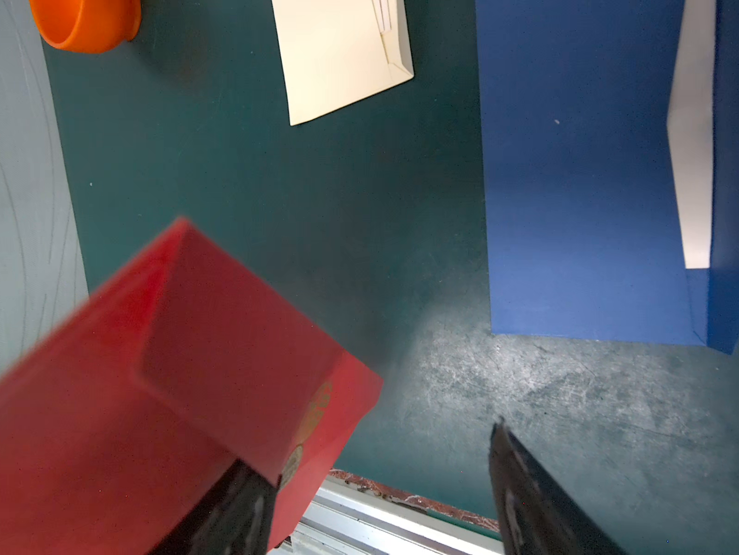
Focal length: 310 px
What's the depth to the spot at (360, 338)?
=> 26.1cm
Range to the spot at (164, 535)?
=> 7.3cm
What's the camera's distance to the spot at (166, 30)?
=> 31.9cm
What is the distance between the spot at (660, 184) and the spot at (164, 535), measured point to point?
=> 23.7cm
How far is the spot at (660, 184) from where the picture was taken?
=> 15.6cm
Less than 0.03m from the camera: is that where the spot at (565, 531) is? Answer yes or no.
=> no
